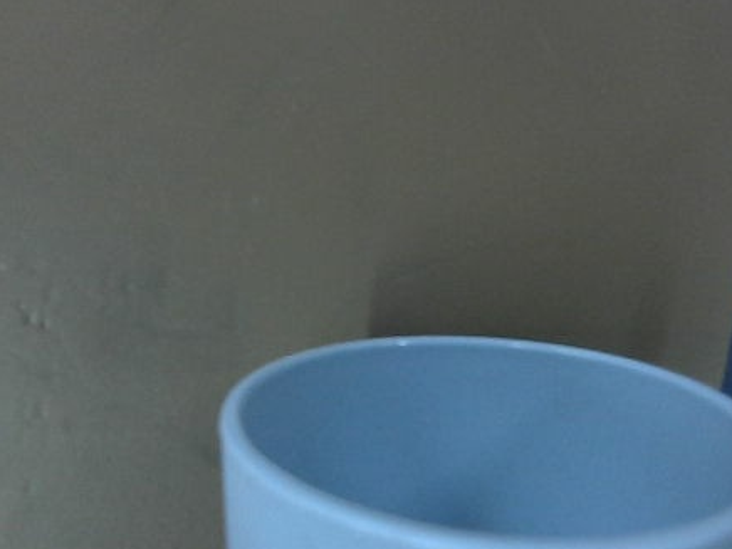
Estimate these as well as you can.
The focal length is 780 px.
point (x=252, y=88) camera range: 15.0 cm
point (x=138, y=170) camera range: 14.9 cm
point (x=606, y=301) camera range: 15.7 cm
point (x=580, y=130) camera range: 15.4 cm
